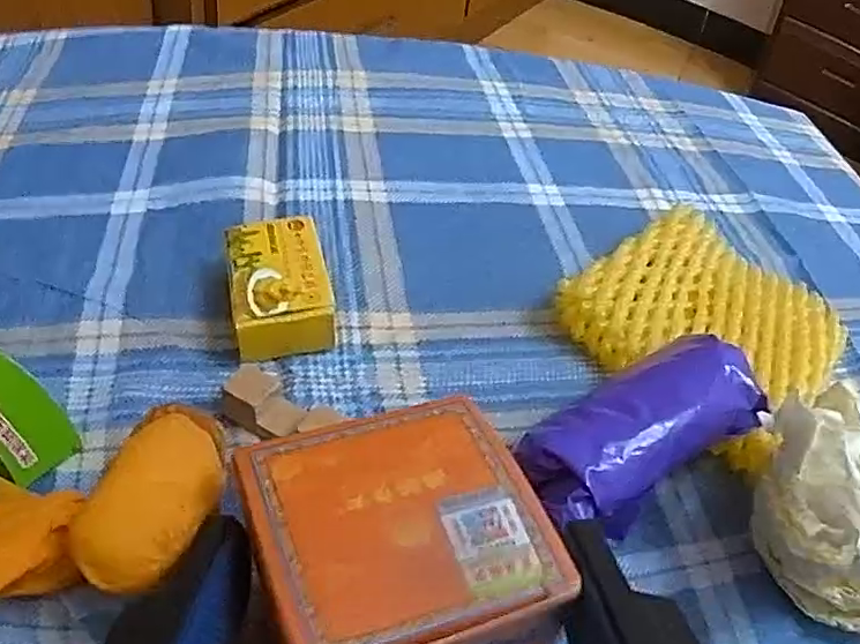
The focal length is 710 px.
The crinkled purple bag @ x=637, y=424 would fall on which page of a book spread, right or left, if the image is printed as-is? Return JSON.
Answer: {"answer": "right"}
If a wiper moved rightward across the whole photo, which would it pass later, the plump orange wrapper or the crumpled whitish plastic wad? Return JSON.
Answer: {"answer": "the crumpled whitish plastic wad"}
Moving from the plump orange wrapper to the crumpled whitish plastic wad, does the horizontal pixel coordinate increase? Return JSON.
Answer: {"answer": "yes"}
